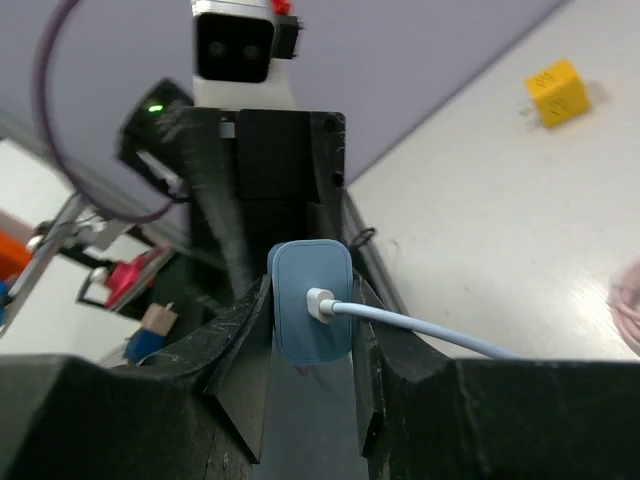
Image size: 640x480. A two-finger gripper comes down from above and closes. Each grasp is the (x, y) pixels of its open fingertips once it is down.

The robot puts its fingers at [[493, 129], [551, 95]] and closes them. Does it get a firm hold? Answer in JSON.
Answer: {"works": false, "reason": "finger_hits_object"}

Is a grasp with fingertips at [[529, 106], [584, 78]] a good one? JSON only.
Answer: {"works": true}

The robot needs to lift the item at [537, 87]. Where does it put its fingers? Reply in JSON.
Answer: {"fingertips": [[526, 108], [588, 77]]}

